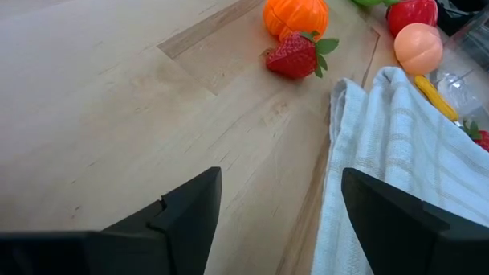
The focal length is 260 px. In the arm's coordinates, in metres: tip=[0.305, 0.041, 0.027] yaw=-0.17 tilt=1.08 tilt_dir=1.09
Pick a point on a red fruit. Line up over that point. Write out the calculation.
Red fruit: at (487, 141)
Going straight down, the gripper lands at: (252, 200)
Gap right in the picture ~ 0.247 m
Gap up in the picture ~ 0.099 m
Picture right, in the arm's axes = (cos(yaw), sin(yaw)) = (cos(-0.17), sin(-0.17)) = (0.986, -0.169)
Picture up, in the arm's axes = (-sin(yaw), cos(yaw)) = (0.169, 0.986)
Move = gap right * picture right + gap up * picture up = 0.247 * (0.986, -0.169) + 0.099 * (0.169, 0.986) = (0.260, 0.056) m
Target = tip + move = (0.305, 0.041) + (0.260, 0.056) = (0.565, 0.097) m
Distance to move = sqrt(0.260**2 + 0.056**2) = 0.266 m
Lined up already (within 0.02 m)? 0.266 >= 0.02, so no
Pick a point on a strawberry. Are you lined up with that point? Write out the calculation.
Strawberry: at (295, 60)
Going straight down, the gripper lands at: (252, 200)
Gap right in the picture ~ 0.017 m
Gap up in the picture ~ 0.093 m
Picture right, in the arm's axes = (cos(yaw), sin(yaw)) = (cos(-0.17), sin(-0.17)) = (0.986, -0.169)
Picture up, in the arm's axes = (-sin(yaw), cos(yaw)) = (0.169, 0.986)
Move = gap right * picture right + gap up * picture up = 0.017 * (0.986, -0.169) + 0.093 * (0.169, 0.986) = (0.032, 0.089) m
Target = tip + move = (0.305, 0.041) + (0.032, 0.089) = (0.337, 0.130) m
Distance to move = sqrt(0.032**2 + 0.089**2) = 0.095 m
Lined up (within 0.02 m)? 0.095 >= 0.02, so no
